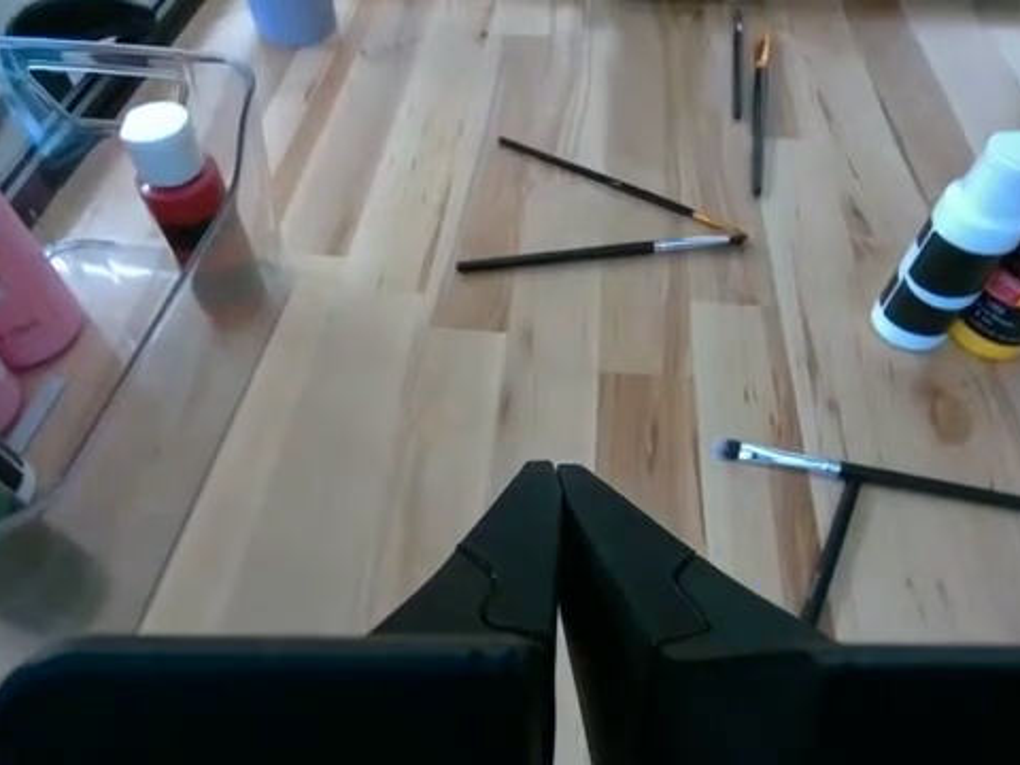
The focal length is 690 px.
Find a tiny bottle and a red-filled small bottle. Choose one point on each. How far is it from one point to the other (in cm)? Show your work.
Tiny bottle: at (982, 219), depth ≈ 26.6 cm
Red-filled small bottle: at (183, 192), depth ≈ 27.8 cm
Offset across the image ≈ 31.7 cm
Depth offset = 27.8 - 26.6 = 1.2 cm
Total distance = sqrt(offset across the image^2 + depth offset^2) = sqrt(31.7^2 + 1.2^2) = 31.7 cm
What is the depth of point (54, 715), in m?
0.035
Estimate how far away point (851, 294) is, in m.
0.346
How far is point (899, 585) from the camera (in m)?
0.256
